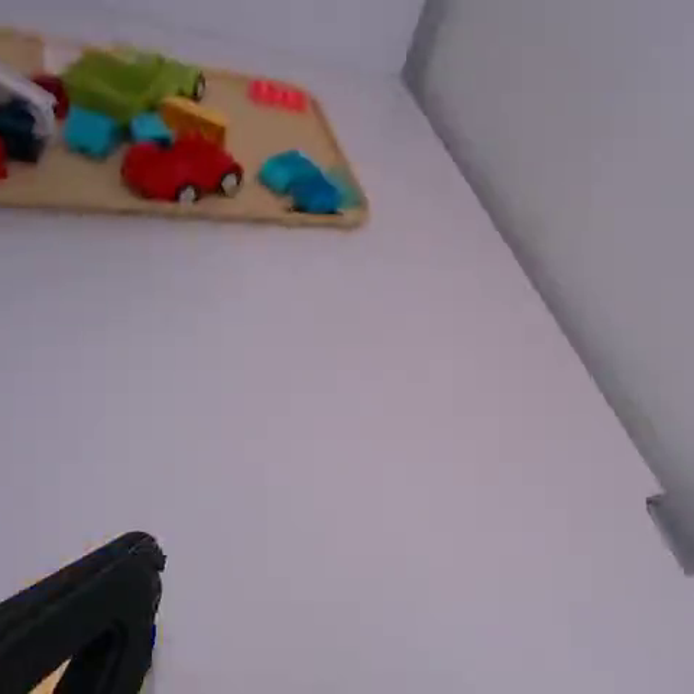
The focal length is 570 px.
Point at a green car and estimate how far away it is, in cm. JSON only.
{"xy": [119, 86], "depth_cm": 51.0}
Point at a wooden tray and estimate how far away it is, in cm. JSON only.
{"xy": [64, 181], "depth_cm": 45.1}
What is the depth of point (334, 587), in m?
0.319
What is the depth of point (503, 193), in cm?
69.6
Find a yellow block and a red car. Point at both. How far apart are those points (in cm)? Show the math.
Yellow block: at (180, 114), depth ≈ 53.0 cm
Red car: at (184, 169), depth ≈ 47.3 cm
Gap in the image plane ≈ 7.7 cm
Depth gap = 53.0 - 47.3 = 5.7 cm
Total distance = √(gap in the image plane² + depth gap²) = √(7.7² + 5.7²) = 9.6 cm
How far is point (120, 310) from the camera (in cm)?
39.2
